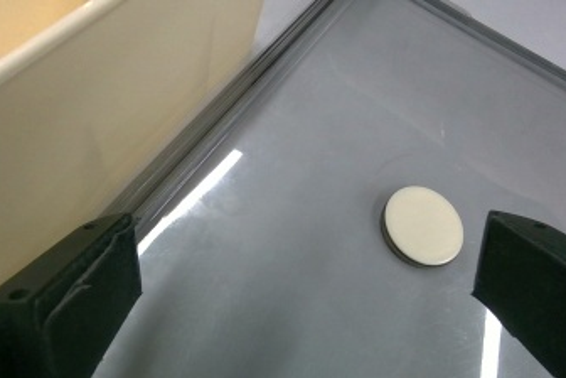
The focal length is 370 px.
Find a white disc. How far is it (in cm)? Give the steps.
Pixel: (423, 223)
Edge pixels: (392, 195), (453, 256)
Size in the image = √((453 - 392)² + (256 - 195)²) = 86 px
Physical size ≈ 3.4 cm
Distance = focal length · physical size / size in the image = 370 · 3.4 / 86 = 14.6 cm
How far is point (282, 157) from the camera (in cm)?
15.8
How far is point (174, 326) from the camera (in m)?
0.122
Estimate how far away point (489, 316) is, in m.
0.145
